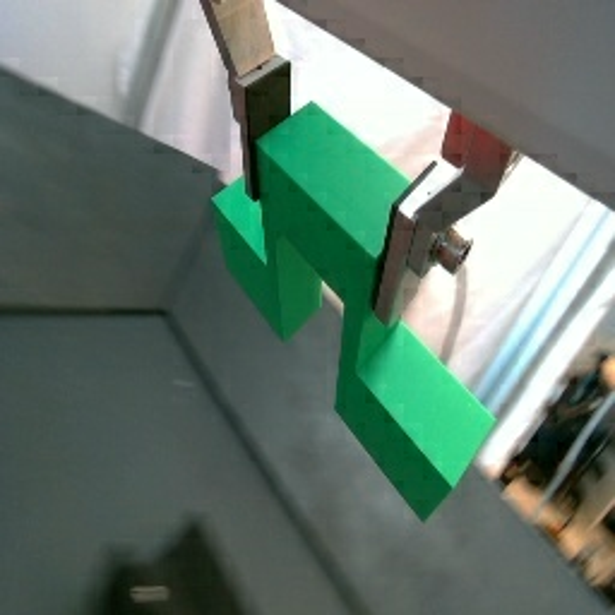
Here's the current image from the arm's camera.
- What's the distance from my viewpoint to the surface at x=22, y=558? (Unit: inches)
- 10.8 inches
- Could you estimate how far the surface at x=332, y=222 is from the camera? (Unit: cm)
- 12.7 centimeters
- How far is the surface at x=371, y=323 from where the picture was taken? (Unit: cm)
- 14.4 centimeters
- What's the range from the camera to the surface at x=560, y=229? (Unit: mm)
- 505 millimeters
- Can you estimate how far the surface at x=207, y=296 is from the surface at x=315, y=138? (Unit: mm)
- 480 millimeters
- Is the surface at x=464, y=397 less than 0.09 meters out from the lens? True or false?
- false
